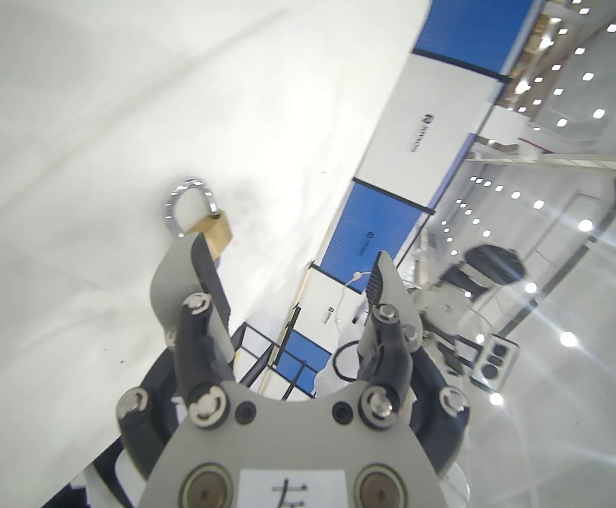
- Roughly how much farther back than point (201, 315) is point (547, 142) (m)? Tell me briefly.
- Approximately 4.49 meters.
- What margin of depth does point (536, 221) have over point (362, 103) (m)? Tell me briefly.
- by 5.29 meters
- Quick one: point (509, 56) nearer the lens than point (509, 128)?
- yes
